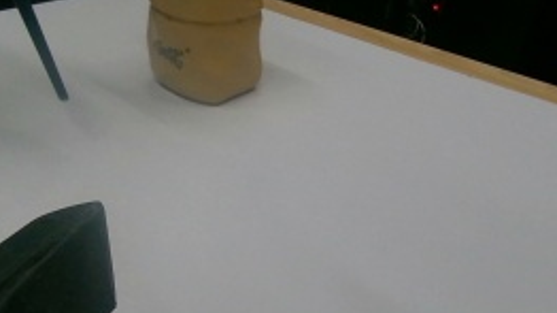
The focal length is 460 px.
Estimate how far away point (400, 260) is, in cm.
21.9
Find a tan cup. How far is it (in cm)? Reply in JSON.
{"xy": [207, 9], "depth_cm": 28.5}
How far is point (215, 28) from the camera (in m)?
0.295
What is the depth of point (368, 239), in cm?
22.9
